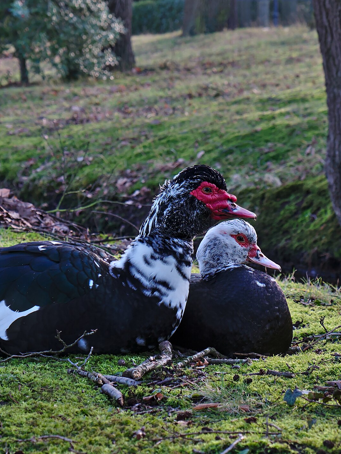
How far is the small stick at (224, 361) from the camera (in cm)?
368.6
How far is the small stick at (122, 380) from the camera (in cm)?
324.0
